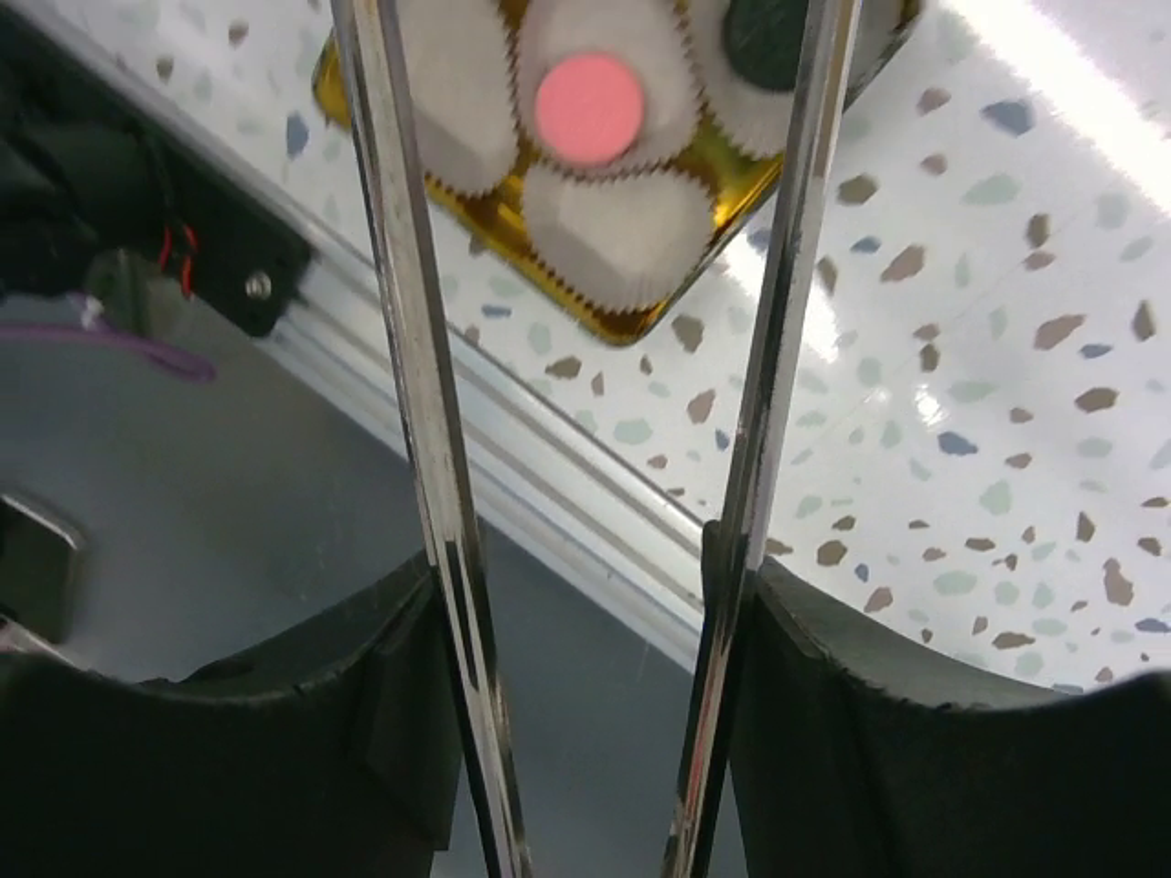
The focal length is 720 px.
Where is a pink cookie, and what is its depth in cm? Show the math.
Position in the image: (591, 105)
Edges: (549, 149), (628, 70)
Apparent size = √((628 − 549)² + (149 − 70)²) = 112 px
Actual size ≈ 4.3 cm
Depth = focal length × actual size / apparent size = 720 × 4.3 / 112 = 27.6 cm
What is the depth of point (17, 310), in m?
0.453
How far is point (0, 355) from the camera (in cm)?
47.7
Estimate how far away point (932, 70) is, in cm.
27.8
